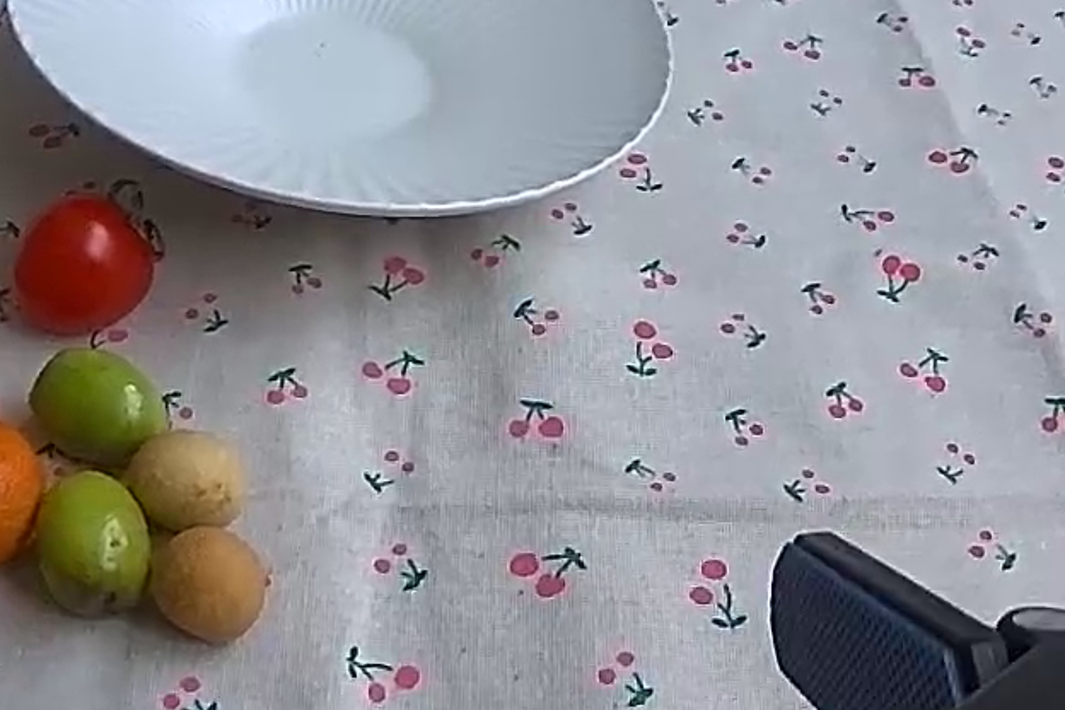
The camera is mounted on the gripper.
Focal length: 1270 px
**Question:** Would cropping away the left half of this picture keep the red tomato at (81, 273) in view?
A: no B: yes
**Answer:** A

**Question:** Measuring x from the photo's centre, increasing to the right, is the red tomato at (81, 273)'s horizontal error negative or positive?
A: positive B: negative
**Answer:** B

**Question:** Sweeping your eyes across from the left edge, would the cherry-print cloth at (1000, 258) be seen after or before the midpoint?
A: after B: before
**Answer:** A

